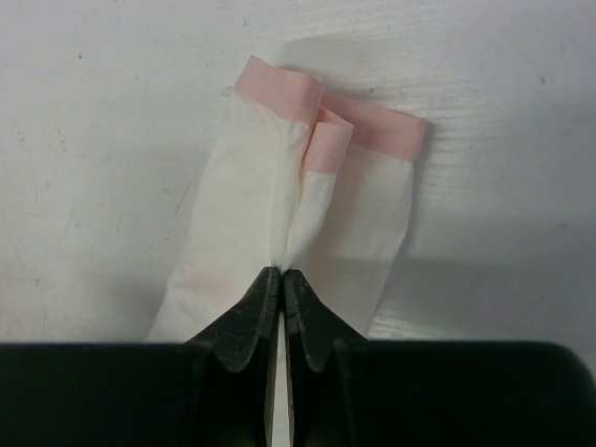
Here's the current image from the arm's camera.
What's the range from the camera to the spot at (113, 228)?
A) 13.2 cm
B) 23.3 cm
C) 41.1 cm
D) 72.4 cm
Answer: B
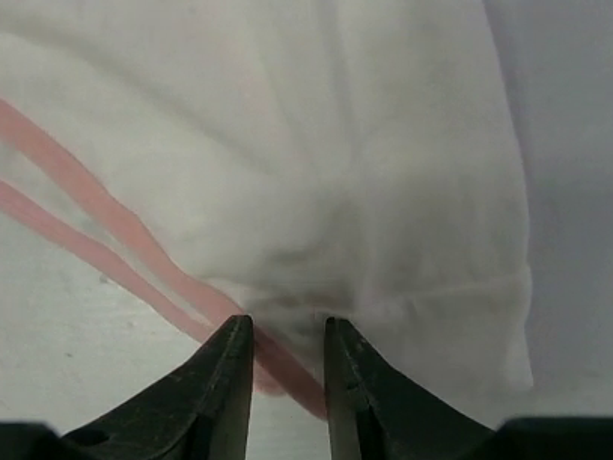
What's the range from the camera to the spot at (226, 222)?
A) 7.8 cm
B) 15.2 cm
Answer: B
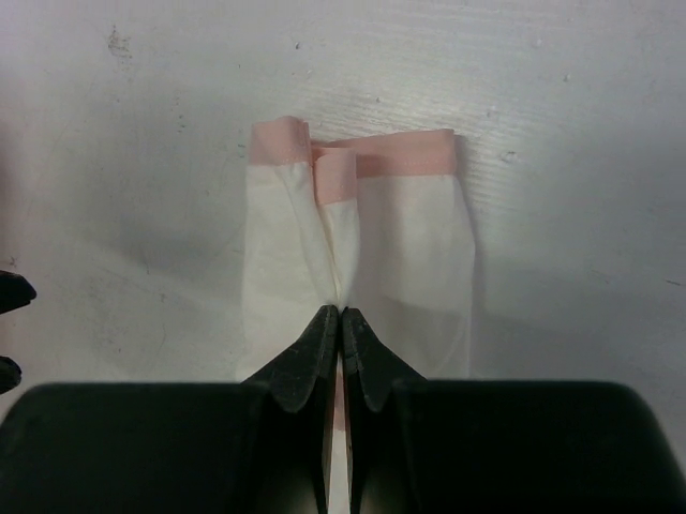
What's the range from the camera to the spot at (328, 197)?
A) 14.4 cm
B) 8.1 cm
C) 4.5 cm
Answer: A
